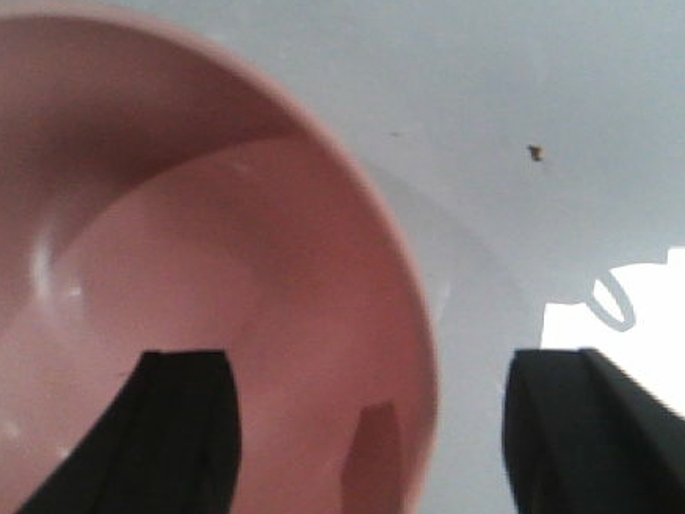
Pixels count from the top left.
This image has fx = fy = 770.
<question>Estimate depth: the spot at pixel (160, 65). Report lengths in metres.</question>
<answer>0.149</answer>
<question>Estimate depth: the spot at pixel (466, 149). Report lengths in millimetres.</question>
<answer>184</answer>
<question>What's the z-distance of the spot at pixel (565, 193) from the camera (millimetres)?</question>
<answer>185</answer>
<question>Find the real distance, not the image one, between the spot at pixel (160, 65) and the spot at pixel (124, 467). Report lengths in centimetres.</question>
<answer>8.6</answer>
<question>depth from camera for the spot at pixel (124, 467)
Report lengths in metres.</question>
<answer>0.088</answer>
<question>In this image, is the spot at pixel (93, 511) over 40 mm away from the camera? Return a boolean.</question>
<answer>True</answer>
